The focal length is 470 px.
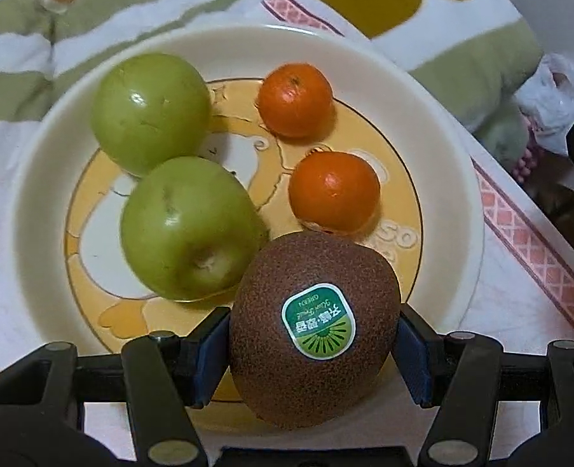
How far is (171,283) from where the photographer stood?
0.553ft

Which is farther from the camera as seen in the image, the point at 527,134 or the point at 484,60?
the point at 527,134

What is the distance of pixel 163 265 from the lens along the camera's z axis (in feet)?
0.54

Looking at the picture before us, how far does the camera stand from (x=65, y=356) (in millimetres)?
95

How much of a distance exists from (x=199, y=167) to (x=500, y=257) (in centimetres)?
14.5

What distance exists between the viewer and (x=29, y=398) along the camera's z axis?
0.09 m

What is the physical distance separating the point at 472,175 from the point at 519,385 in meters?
0.12

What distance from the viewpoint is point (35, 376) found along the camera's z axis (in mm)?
91

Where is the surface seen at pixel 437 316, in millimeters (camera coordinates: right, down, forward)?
(55, 31, 168)

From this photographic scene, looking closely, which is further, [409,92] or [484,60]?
[484,60]

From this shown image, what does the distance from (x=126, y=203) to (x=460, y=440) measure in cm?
14.1

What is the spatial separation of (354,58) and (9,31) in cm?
50.3

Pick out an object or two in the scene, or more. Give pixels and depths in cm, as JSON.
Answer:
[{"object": "cream plate", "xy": [445, 141], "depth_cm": 20.2}, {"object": "stickered brown kiwi", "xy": [316, 335], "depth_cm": 12.5}]

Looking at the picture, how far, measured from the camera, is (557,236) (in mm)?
207

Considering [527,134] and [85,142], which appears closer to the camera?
[85,142]

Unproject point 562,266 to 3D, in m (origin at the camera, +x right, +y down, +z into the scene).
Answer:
(0.133, 0.018, 0.203)

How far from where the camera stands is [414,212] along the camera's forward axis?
0.21 m

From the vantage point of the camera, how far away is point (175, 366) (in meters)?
0.11
